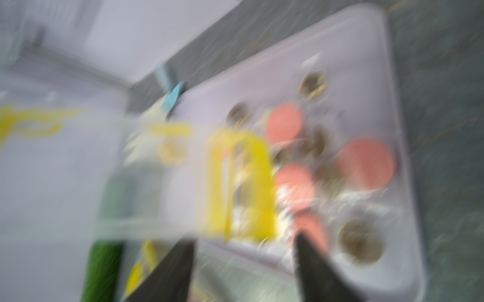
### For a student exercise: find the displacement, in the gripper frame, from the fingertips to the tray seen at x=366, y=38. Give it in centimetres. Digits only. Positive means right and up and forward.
(12.7, 10.3, 14.2)

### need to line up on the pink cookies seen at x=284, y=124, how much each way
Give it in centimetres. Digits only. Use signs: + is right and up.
(4.7, 2.1)

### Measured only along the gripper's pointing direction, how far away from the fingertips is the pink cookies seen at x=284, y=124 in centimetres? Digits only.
12.5

